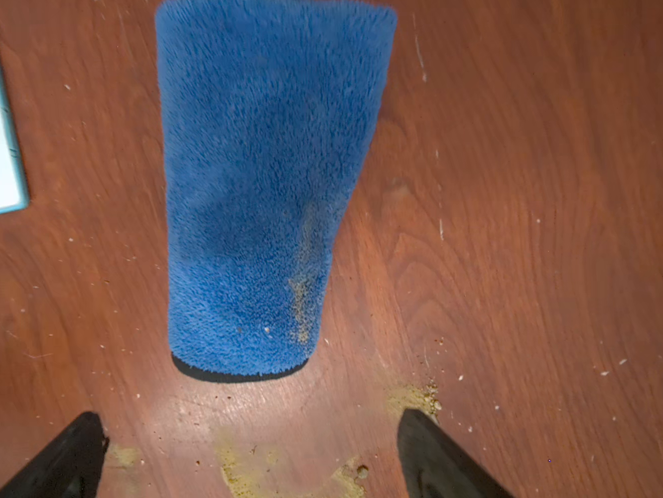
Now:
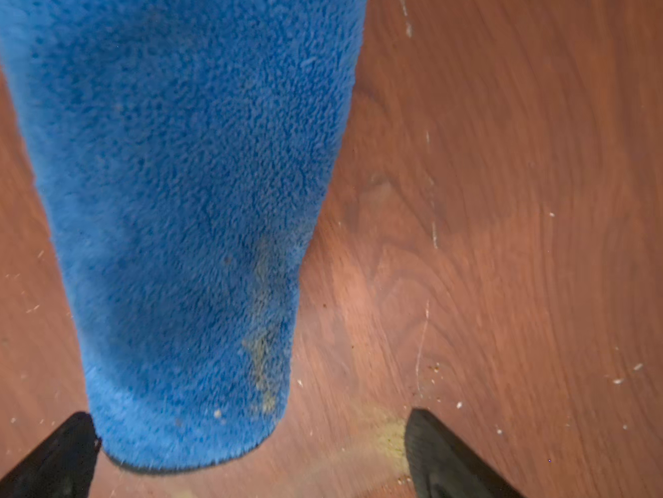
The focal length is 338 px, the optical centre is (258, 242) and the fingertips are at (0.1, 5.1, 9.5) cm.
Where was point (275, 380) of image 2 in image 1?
[309, 318]
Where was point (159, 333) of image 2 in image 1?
[236, 258]
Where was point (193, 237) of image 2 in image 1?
[267, 192]
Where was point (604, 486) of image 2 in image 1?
[598, 476]
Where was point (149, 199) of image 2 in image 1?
[243, 164]
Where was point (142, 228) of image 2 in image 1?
[236, 182]
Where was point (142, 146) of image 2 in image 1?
[243, 132]
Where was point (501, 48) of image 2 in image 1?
[494, 93]
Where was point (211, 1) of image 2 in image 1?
[293, 51]
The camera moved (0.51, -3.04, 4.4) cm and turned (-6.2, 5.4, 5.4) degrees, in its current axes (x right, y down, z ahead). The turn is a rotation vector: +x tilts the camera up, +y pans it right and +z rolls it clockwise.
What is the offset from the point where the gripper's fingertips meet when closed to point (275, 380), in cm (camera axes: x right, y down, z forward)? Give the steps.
In image 1: (309, 318)
Lens distortion: small
Without the rotation = (309, 318) rotated by (6.2, -5.4, -5.4) degrees = (281, 276)
Shift in y = 276 − 380 = -104 px
Pixels from centre = 276 − 242 = 34 px
Depth = (focal length × move down − pixels from centre × move ahead) ÷ shift = (338 × (-3.04) − 34 × 4.4) ÷ (-104) = (-1027.52 − 149.6) ÷ (-104) = -1177.12 ÷ (-104) = 11.3 cm
Right of the camera ≈ 0.6 cm
Down from the camera ≈ 4.3 cm
From the fingertips = (right, down, depth) − fingertips = (0.6, 4.3, 11.3) − (0.1, 5.1, 9.5) = (0.5, -0.8, 1.8) cm
Would the fingertips close on that exact spot? no
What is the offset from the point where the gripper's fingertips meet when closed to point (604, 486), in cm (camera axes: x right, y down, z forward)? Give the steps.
In image 1: (598, 476)
Lens distortion: small
Without the rotation = (598, 476) rotated by (6.2, -5.4, -5.4) degrees = (538, 383)
Shift in y = 383 − 486 = -103 px
Pixels from centre = 383 − 242 = 141 px
Depth = (focal length × move down − pixels from centre × move ahead) ÷ shift = (338 × (-3.04) − 141 × 4.4) ÷ (-103) = (-1027.52 − 620.4) ÷ (-103) = -1647.92 ÷ (-103) = 16.0 cm
Right of the camera ≈ 16.5 cm
Down from the camera ≈ 10.8 cm
From the fingertips = (right, down, depth) − fingertips = (16.5, 10.8, 16.0) − (0.1, 5.1, 9.5) = (16.4, 5.7, 6.5) cm
Would the fingertips close on that exact spot? no
